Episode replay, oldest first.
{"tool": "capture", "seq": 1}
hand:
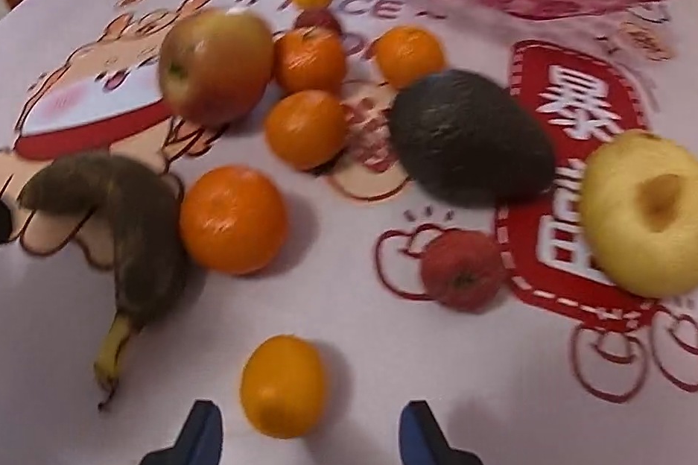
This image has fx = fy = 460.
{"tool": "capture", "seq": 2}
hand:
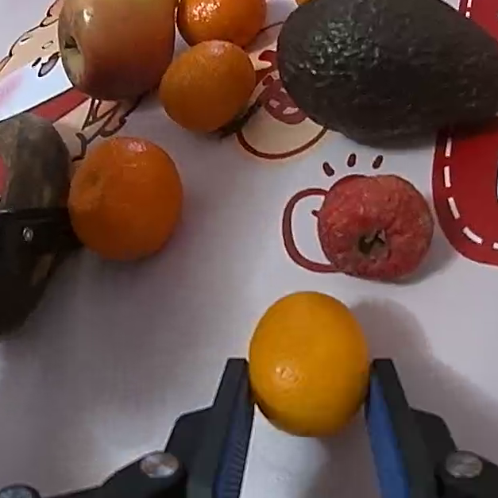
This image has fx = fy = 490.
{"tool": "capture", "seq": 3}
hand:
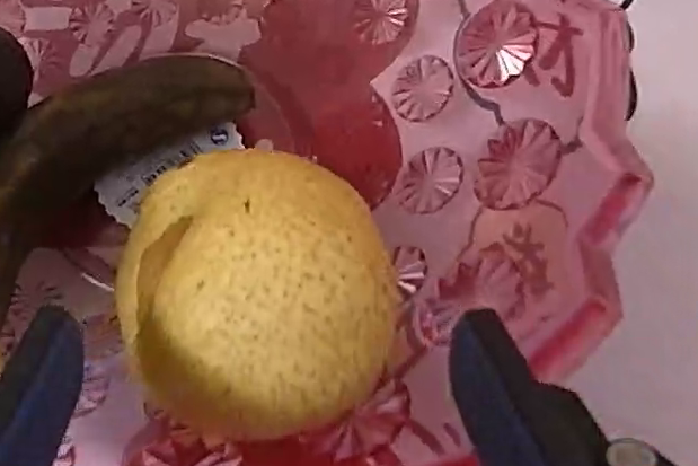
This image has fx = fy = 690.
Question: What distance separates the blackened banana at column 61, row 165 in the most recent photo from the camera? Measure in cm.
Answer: 20.5

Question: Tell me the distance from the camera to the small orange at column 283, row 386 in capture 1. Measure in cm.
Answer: 14.9

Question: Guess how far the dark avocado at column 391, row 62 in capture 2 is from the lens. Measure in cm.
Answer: 14.1

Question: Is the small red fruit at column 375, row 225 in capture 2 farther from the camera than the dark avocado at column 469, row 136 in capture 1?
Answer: No.

